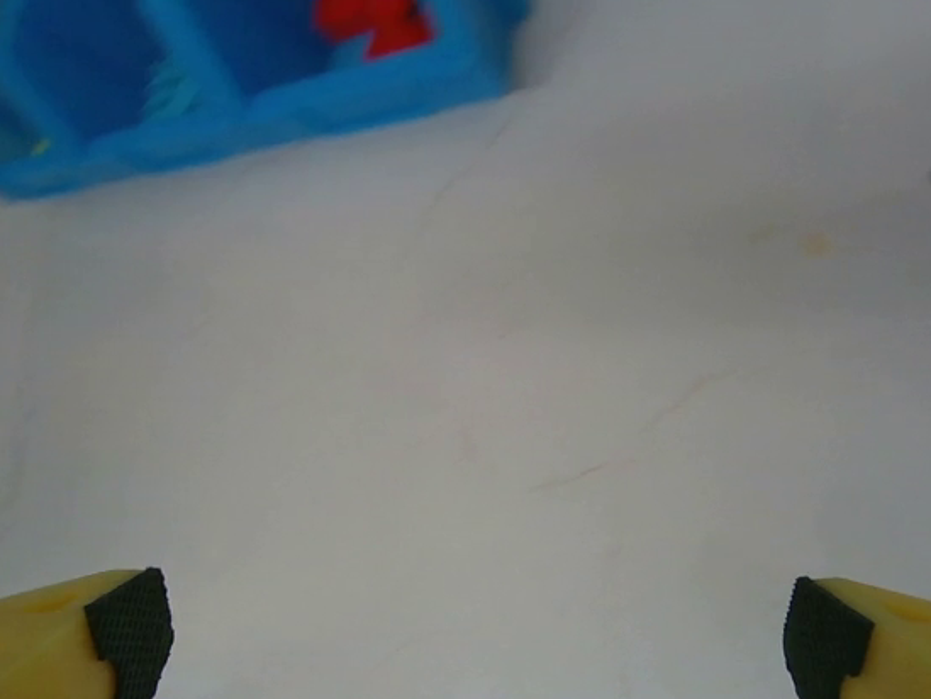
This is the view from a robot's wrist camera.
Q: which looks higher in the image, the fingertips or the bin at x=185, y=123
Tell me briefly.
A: In the image, the bin at x=185, y=123 appears higher than the fingertips.
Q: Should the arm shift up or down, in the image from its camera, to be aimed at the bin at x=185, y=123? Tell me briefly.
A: Looks like up.
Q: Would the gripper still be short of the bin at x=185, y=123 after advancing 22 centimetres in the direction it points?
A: yes
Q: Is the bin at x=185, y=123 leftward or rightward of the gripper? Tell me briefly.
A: Left, no doubt.
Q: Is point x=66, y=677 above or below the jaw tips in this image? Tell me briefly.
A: Point x=66, y=677 appears below the jaw tips in the image.
